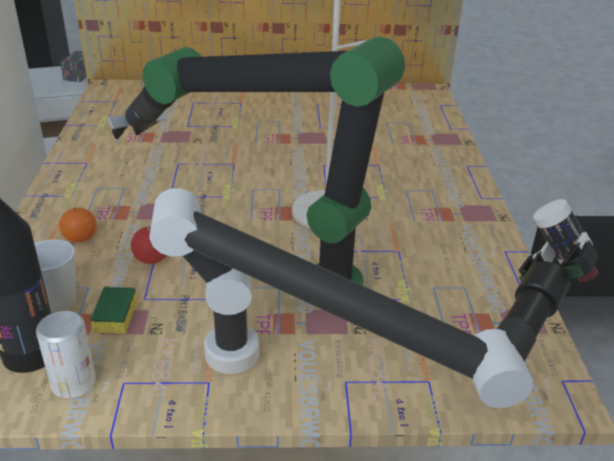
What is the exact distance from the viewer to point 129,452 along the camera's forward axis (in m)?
1.73

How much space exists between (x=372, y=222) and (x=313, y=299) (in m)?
0.57

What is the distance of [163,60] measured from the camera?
1.18m

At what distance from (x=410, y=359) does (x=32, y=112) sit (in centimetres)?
146.3

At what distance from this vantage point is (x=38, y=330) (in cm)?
98.3

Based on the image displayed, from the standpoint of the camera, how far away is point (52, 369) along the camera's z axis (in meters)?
1.00

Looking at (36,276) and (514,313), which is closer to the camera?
(514,313)

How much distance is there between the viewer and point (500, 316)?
1.22 meters

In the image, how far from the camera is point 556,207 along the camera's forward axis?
40.54 inches

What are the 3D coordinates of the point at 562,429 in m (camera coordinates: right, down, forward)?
(0.374, 0.291, 1.015)

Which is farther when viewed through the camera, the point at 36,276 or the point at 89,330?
the point at 89,330

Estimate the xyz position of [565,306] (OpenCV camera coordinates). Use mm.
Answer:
(829, 245, 2230)

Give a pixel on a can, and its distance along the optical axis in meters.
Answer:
(66, 353), 0.985 meters

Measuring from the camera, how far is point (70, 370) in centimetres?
100.5

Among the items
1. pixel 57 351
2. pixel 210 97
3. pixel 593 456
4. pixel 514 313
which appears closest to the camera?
pixel 514 313

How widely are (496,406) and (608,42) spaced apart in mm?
4057

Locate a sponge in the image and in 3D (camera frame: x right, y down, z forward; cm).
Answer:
[113,310], at (-32.2, 13.2, 115.8)

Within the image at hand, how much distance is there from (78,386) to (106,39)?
122.8 centimetres

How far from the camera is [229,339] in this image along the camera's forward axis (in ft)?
3.50
